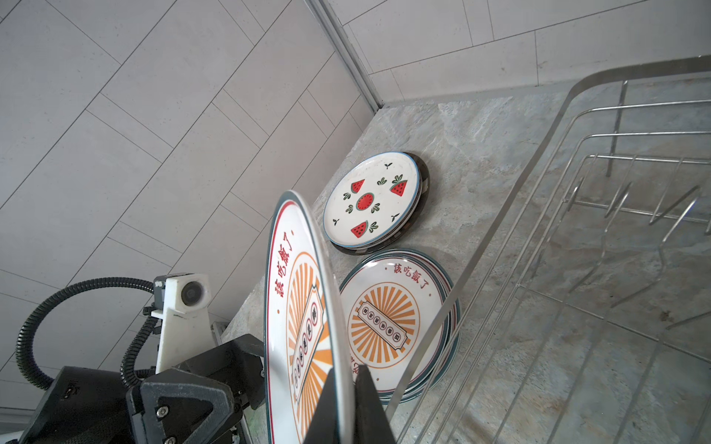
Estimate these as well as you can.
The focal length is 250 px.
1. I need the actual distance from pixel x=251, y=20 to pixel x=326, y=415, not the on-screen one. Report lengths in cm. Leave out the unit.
69.0
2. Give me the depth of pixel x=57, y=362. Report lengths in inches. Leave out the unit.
20.0
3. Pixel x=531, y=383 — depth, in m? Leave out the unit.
0.247
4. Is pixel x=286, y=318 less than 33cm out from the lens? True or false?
True.
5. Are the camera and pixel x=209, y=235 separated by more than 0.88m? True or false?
False.
